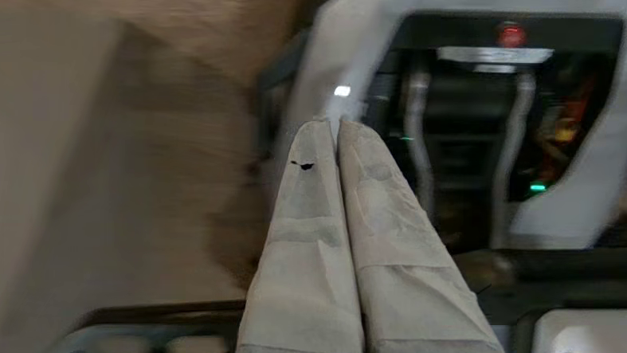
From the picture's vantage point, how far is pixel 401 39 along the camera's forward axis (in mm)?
613

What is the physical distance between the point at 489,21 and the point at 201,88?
20.76 inches

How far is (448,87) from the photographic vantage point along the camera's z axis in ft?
2.32

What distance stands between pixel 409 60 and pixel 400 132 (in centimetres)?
11.5

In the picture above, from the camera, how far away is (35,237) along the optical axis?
540 mm

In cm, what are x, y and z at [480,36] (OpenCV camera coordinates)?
(19.6, -16.5, 61.4)

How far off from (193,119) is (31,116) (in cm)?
32.6

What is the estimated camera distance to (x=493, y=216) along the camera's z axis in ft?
2.72

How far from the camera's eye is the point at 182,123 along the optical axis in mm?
932

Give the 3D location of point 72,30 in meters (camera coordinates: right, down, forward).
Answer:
(-0.379, -0.229, 0.792)

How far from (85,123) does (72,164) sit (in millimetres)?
69

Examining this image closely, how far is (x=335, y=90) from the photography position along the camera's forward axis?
0.66 metres

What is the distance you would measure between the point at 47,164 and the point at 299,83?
1.056 feet

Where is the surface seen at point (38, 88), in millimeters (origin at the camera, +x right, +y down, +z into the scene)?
(-376, -121, 690)

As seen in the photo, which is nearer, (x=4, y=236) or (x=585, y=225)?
(x=4, y=236)

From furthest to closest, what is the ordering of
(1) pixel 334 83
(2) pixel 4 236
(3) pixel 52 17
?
(3) pixel 52 17 → (1) pixel 334 83 → (2) pixel 4 236

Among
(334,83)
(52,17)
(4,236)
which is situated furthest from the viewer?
(52,17)

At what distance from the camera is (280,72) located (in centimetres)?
66.7

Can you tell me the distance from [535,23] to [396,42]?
0.16 meters

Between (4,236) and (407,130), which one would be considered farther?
(407,130)

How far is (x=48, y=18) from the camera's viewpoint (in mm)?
805

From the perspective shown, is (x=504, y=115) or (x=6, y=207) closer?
(x=6, y=207)

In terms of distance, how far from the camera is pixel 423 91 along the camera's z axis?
70.8cm
